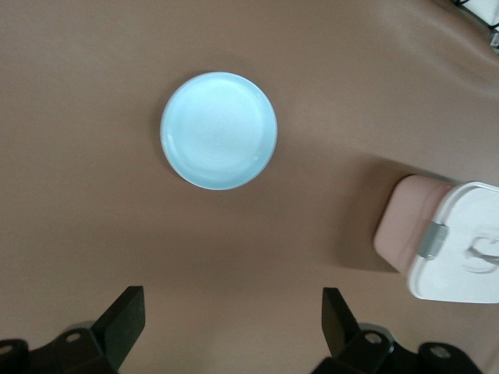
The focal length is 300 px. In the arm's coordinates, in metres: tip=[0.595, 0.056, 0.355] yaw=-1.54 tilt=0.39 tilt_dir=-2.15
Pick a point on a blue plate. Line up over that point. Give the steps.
Blue plate: at (219, 124)
Going straight down, the gripper lands at: (175, 169)
Offset right in the picture ≈ 0.076 m
Offset up in the picture ≈ 0.065 m
Picture right, in the arm's axes = (cos(yaw), sin(yaw)) = (cos(-1.54), sin(-1.54)) = (0.031, -1.000)
Picture up, in the arm's axes = (-sin(yaw), cos(yaw)) = (1.000, 0.031)
Move = offset right × picture right + offset up × picture up = 0.076 × (0.031, -1.000) + 0.065 × (1.000, 0.031) = (0.067, -0.074) m
New position = tip + move = (0.595, 0.056) + (0.067, -0.074) = (0.662, -0.018) m
Length of the move = √(0.067² + (-0.074)²) = 0.100 m
Already lined up (within 0.02 m)? 0.100 ≥ 0.02, so no
